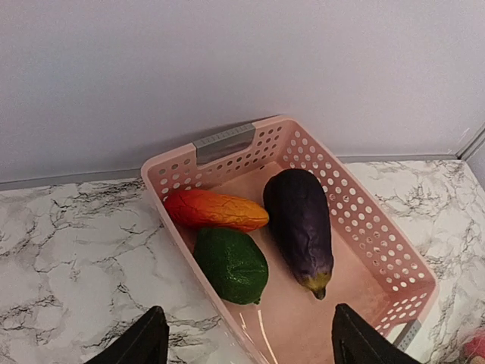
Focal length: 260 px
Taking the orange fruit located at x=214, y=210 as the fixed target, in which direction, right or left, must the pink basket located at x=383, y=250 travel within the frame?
Left.
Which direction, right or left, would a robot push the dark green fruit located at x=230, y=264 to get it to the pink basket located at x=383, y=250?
Right.
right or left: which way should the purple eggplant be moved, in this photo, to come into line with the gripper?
Left.
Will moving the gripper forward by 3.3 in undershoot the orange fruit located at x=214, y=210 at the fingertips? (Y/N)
Y.
